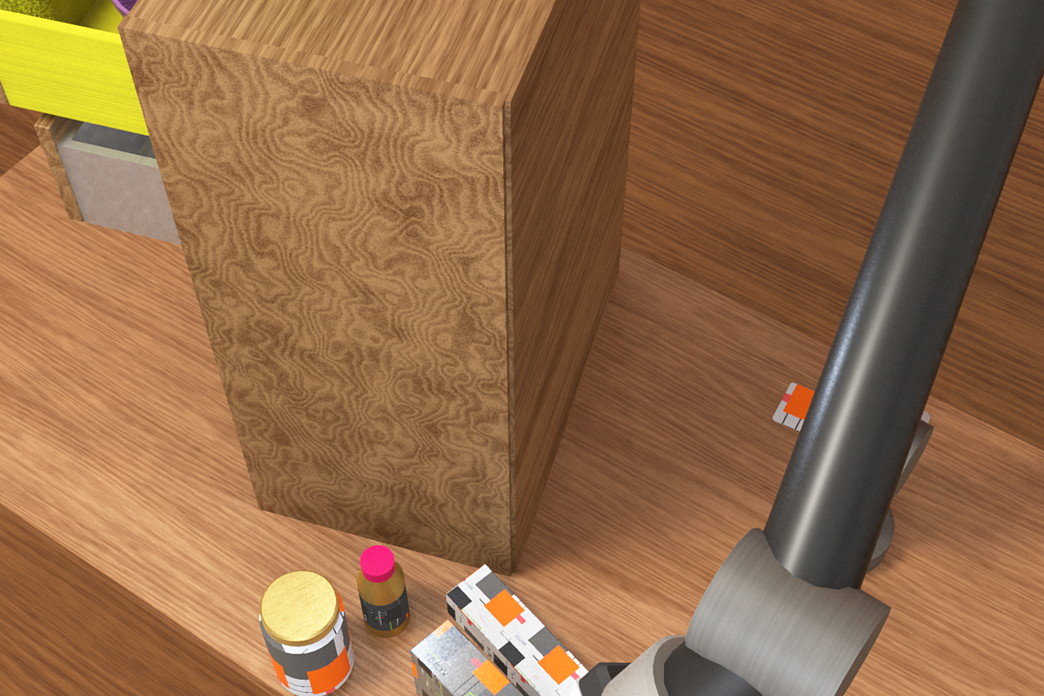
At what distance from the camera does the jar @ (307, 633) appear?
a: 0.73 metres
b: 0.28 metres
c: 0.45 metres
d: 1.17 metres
d
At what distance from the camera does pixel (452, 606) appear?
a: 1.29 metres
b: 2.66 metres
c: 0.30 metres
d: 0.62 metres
a
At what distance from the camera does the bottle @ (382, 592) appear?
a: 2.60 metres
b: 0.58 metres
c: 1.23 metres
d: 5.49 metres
c
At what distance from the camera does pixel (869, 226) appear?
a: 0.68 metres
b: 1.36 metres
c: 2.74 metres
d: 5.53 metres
c
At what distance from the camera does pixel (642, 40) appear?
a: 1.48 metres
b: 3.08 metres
b
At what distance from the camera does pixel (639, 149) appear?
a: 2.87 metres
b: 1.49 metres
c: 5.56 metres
a
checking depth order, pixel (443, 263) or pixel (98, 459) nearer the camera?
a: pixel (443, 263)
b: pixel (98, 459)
a
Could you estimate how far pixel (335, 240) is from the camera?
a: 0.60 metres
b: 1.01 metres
b
